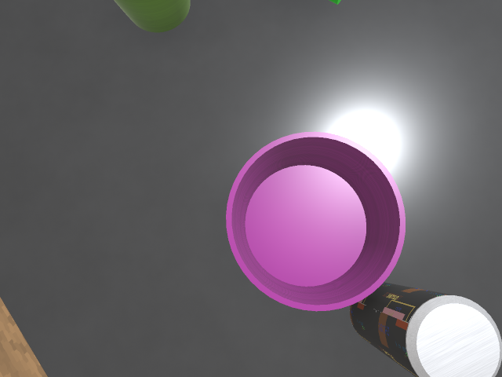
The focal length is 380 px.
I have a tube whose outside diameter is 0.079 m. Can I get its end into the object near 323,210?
yes
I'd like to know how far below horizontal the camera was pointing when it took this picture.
80°
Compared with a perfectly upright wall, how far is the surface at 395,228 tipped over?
9°
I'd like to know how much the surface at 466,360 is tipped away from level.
0°
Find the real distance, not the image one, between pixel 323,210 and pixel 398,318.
0.135 m
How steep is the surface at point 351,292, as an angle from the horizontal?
81°
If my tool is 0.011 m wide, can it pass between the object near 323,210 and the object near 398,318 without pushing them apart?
no
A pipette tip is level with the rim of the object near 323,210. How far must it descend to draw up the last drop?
0.056 m
